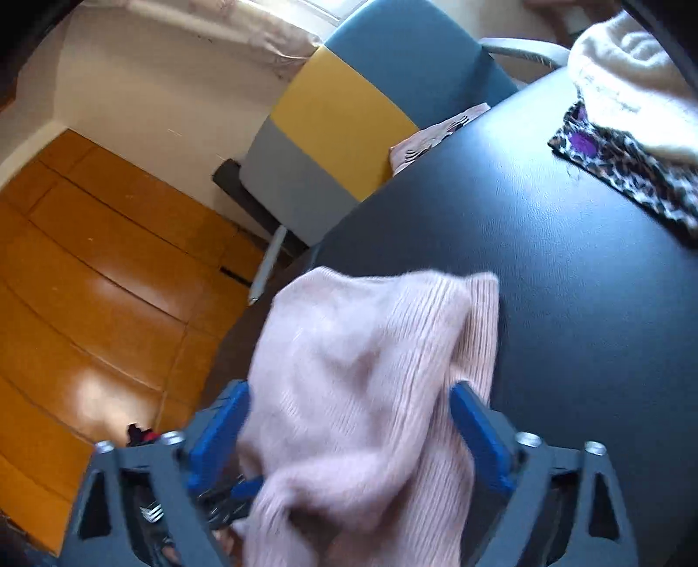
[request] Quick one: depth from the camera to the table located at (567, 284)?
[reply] 0.132 metres
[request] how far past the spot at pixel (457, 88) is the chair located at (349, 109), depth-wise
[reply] 0.169 metres
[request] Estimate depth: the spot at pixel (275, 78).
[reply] 0.885 metres
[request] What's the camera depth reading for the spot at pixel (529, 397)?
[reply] 0.126 metres
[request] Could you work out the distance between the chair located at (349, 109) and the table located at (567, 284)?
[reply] 0.957 metres
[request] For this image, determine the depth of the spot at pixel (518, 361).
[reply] 0.143 metres
